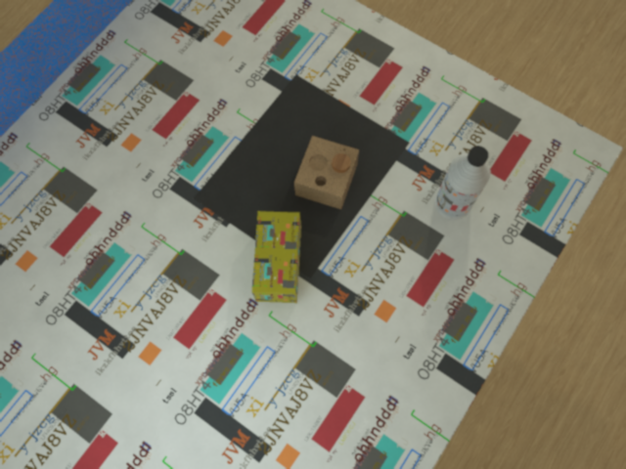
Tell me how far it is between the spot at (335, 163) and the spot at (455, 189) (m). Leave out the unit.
0.212
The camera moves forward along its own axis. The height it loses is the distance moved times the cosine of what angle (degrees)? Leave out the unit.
19
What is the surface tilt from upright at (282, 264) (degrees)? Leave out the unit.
90
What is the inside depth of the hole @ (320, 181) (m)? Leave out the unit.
0.019
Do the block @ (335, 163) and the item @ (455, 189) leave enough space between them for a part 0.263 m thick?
nope
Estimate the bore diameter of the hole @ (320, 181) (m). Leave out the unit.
0.020
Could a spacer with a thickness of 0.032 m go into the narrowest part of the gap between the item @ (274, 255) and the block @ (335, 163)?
yep
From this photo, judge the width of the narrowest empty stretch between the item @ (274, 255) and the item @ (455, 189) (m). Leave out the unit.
0.249
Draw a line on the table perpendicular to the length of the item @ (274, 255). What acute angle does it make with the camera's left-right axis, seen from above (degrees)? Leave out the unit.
5
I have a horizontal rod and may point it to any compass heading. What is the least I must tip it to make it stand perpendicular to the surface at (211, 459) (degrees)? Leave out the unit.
90
